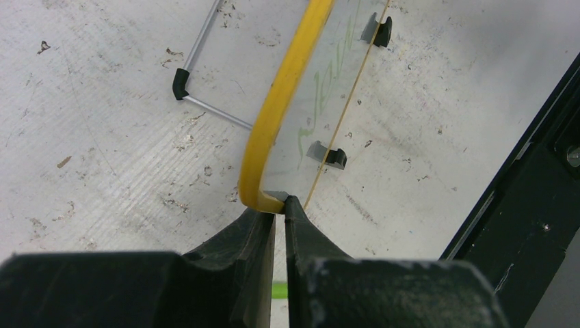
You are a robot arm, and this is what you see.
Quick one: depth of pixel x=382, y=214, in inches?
The camera sees pixel x=382, y=214 at a depth of 12.5 in.
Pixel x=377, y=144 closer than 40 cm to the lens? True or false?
true
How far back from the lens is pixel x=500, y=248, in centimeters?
Seen from the camera, pixel x=500, y=248 lies at a depth of 36.3 cm.
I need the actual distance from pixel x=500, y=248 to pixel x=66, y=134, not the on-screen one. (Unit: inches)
Taking depth into account, pixel x=500, y=248 and pixel x=66, y=134 are 18.8 in apart.
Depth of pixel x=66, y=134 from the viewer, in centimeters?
In camera coordinates, pixel x=66, y=134 has a depth of 23.6 cm.
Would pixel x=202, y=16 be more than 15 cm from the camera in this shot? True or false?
true
